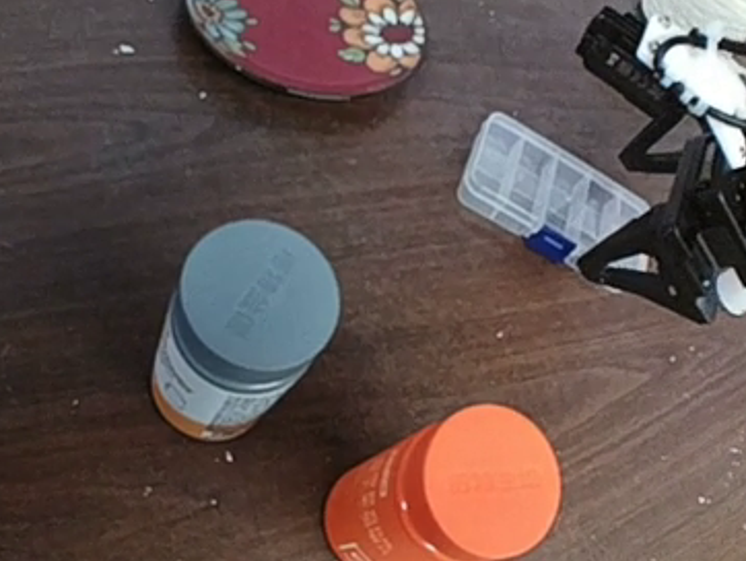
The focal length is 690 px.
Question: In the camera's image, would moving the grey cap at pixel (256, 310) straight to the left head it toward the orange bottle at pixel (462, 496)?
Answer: no

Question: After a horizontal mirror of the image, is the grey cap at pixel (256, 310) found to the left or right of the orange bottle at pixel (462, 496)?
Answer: right

